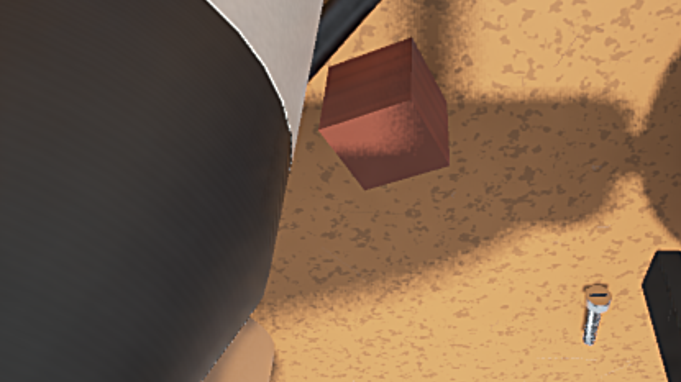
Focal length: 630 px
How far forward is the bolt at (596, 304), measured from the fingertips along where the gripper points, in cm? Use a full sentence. The bolt at (596, 304) lies ahead of the gripper tips, along the gripper axis, by 4.0 cm.
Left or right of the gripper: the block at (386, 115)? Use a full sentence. In this image, the block at (386, 115) sits on the gripper's left.
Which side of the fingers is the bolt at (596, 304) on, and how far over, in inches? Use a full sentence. The side-to-side move that centers the gripper on the bolt at (596, 304) is 2.4 in right.
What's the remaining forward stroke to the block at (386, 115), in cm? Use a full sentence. The remaining forward travel before the fingers are even with the block at (386, 115) is 2.3 cm.
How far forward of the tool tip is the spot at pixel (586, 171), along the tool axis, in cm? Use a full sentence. For the fingertips to be even with the spot at pixel (586, 171), the arm must advance 4.7 cm.
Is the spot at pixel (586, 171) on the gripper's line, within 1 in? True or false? False.
